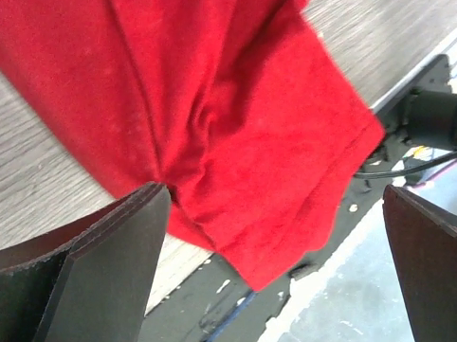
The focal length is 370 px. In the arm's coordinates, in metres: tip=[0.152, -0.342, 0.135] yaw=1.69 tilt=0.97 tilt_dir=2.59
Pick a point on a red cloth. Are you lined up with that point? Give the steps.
Red cloth: at (155, 36)
Spot straight below the gripper: (160, 152)
Error right in the image ≈ 0.000 m
Error up in the image ≈ 0.067 m
Image right, in the arm's axes = (cos(yaw), sin(yaw)) = (cos(1.69), sin(1.69)) = (-0.119, 0.993)
Image up, in the arm's axes = (-sin(yaw), cos(yaw)) = (-0.993, -0.119)
Move = error right × image right + error up × image up = 0.000 × (-0.119, 0.993) + 0.067 × (-0.993, -0.119) = (-0.067, -0.008) m
Target = tip + move = (0.152, -0.342) + (-0.067, -0.008) = (0.085, -0.350) m
Length of the move = √((-0.067)² + (-0.008)²) = 0.067 m
Lined up (within 0.02 m)? 0.067 ≥ 0.02, so no
